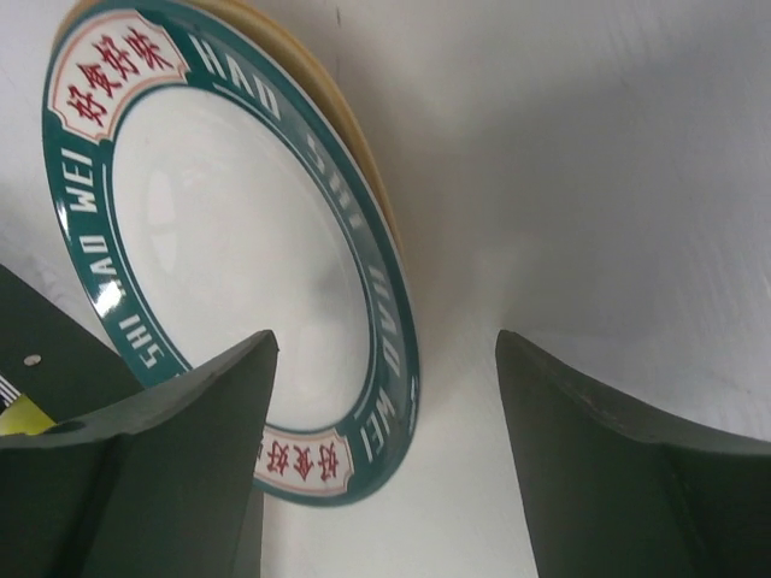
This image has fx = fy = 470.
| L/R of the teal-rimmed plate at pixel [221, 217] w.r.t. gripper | left |
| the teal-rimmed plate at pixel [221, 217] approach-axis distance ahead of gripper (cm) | 7 |
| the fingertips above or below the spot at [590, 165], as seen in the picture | below |
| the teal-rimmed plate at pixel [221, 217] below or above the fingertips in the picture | above |
